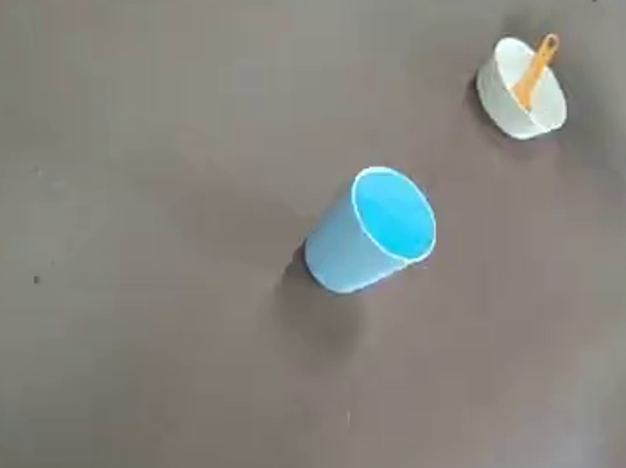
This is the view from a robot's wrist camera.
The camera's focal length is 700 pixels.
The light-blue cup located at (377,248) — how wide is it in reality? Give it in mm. 66 mm
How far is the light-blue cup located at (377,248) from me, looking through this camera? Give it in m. 0.482 m
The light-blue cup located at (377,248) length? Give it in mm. 104 mm
